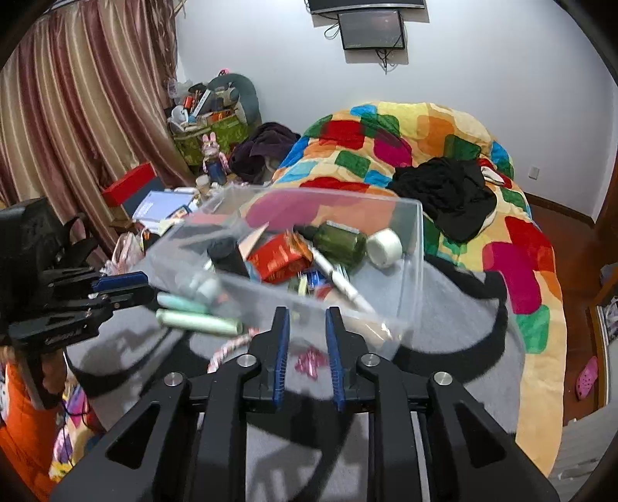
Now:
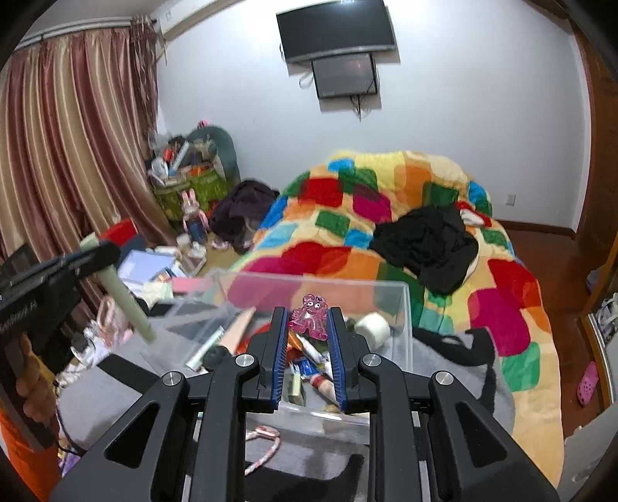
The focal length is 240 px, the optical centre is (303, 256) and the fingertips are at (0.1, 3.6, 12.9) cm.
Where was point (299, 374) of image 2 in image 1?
[306, 281]
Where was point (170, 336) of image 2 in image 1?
[182, 252]
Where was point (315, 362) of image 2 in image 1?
[325, 273]
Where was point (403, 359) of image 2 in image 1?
[413, 280]
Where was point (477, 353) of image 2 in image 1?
[490, 289]
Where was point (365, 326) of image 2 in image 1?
[377, 240]
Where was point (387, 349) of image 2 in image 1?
[398, 270]
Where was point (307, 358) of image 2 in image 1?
[316, 269]
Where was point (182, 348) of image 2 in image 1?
[193, 260]
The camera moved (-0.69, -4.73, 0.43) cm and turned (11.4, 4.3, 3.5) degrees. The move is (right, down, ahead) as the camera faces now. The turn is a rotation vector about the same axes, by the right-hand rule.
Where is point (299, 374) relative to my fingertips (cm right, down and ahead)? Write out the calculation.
In image 1: (306, 281)
Lens distortion: too large to triangulate
Depth by eye ≈ 22.0 cm
Right of the camera ≈ -0.4 cm
Down from the camera ≈ 11.9 cm
From the fingertips = (right, down, depth) − fingertips = (-0.4, 11.9, 22.0) − (0.1, 3.6, 12.9) = (-0.5, 8.3, 9.1) cm
Is that point where the fingertips would close? no
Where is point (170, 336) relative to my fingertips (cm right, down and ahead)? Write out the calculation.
In image 1: (182, 252)
Lens distortion: too large to triangulate
Depth by eye ≈ 23.3 cm
Right of the camera ≈ -15.4 cm
Down from the camera ≈ 9.2 cm
From the fingertips = (right, down, depth) − fingertips = (-15.4, 9.2, 23.3) − (0.1, 3.6, 12.9) = (-15.5, 5.6, 10.4) cm
Is that point where the fingertips would close? no
